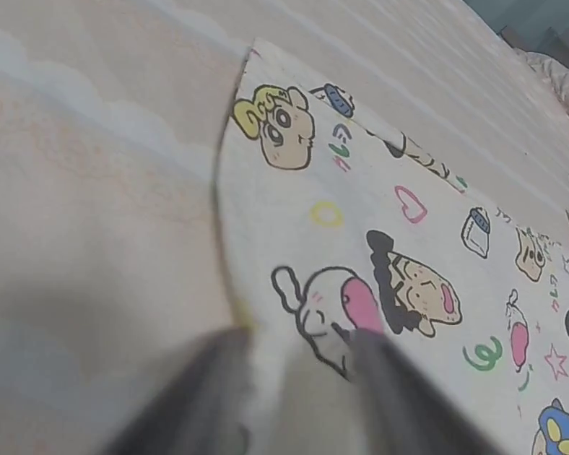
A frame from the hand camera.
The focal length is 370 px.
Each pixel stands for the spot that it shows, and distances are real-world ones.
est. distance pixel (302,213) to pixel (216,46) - 9 centimeters
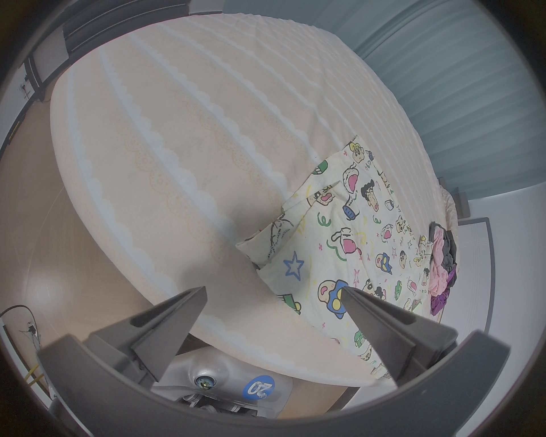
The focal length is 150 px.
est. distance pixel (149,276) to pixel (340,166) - 26 centimeters
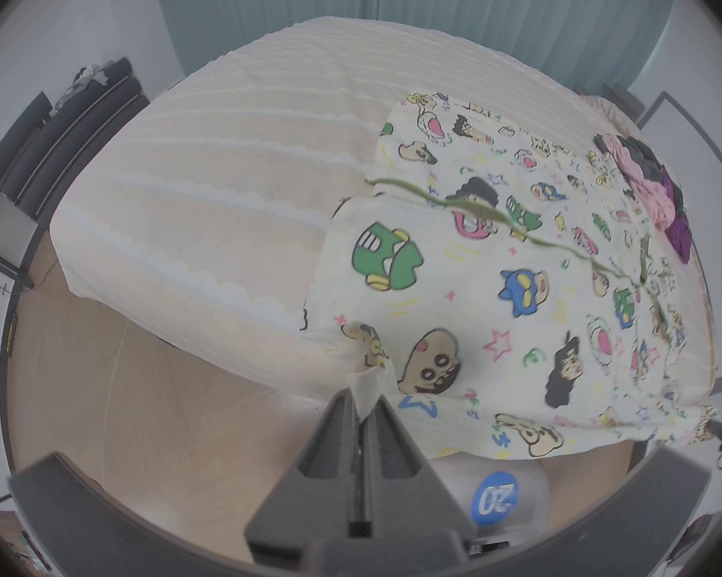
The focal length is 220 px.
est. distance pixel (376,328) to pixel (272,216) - 12 centimeters
